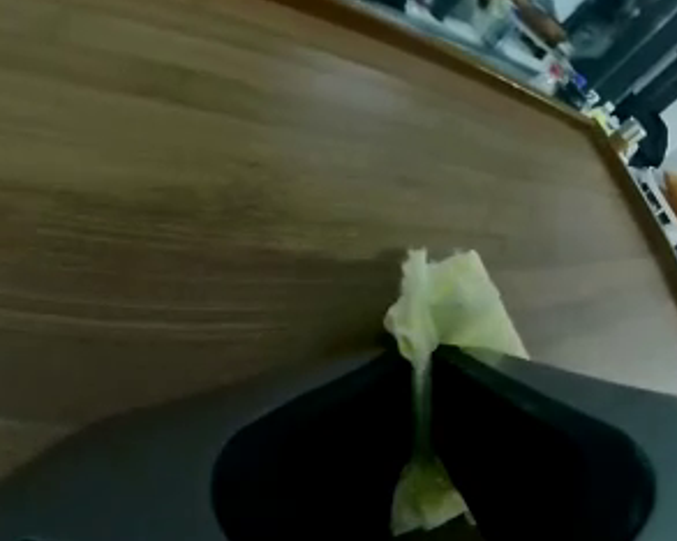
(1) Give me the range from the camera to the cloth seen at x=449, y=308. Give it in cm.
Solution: 11.2 cm
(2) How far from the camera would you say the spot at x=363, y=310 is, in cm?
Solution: 12.1 cm
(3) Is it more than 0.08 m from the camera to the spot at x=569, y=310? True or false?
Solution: true
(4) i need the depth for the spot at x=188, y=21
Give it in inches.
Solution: 5.0 in
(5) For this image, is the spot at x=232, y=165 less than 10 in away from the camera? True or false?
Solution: true
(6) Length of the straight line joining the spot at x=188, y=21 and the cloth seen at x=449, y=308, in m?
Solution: 0.160 m
